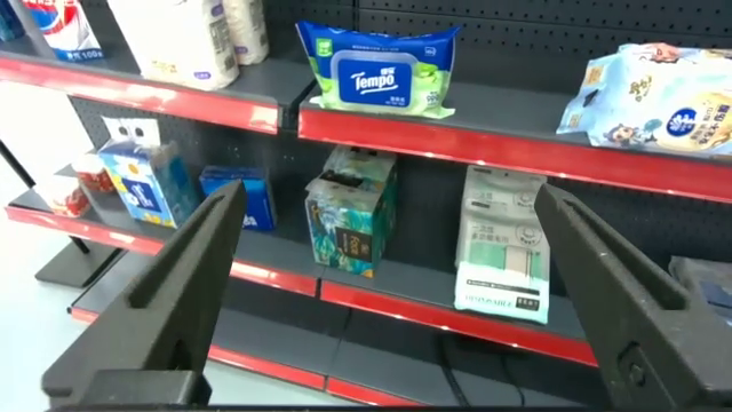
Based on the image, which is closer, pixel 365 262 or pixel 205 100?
pixel 205 100

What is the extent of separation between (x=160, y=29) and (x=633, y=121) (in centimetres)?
61.4

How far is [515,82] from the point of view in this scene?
57.8cm

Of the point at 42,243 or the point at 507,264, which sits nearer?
the point at 507,264

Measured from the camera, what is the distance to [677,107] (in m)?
0.389

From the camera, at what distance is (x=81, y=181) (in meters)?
1.065

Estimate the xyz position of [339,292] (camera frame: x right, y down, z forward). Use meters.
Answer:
(-0.051, 0.168, 0.794)

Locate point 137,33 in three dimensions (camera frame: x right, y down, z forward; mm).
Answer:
(-327, -260, 541)

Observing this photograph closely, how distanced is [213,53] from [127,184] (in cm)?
54.6

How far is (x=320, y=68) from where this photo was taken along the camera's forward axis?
484 millimetres

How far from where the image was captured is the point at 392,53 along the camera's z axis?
1.459 ft

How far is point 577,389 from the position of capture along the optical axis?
3.196ft

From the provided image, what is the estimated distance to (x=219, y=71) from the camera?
1.795 ft

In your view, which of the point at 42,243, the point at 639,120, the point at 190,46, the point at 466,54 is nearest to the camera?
the point at 639,120

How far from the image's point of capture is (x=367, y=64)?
45.8 centimetres

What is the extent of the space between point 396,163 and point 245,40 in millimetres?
355

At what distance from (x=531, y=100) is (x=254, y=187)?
0.569m
